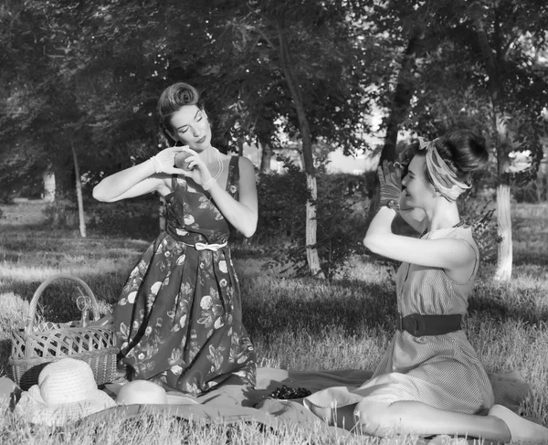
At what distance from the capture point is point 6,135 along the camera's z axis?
62.8 ft

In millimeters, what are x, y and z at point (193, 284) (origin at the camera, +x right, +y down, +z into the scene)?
(-494, 379, 4613)

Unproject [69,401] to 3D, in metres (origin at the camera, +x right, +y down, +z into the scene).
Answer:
(-1.03, 0.90, 3.79)

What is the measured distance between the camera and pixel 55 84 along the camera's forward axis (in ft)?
53.5

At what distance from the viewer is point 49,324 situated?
5.12 meters

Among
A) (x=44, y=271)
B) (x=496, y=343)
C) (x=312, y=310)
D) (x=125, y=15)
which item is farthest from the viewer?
(x=44, y=271)

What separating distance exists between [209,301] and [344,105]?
995 centimetres

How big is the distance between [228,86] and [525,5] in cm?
432

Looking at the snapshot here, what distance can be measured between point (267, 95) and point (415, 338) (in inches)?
334

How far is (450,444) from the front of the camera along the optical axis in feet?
11.0

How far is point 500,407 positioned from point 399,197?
1.11 meters

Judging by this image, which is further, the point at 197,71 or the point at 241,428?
the point at 197,71

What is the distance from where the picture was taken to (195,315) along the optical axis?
458 cm

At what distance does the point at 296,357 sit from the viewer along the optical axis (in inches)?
217

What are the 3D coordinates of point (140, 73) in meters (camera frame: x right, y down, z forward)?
(-2.42, -2.70, 13.69)

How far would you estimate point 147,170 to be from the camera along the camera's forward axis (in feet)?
14.0

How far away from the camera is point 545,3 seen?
7.79 metres

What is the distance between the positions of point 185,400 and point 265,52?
6.51 m

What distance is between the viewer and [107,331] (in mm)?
4578

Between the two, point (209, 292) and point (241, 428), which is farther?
point (209, 292)

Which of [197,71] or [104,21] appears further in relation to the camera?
[197,71]

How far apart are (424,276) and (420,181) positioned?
465 millimetres

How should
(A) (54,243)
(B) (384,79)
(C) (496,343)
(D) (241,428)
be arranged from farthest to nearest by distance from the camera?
(A) (54,243) > (B) (384,79) > (C) (496,343) > (D) (241,428)
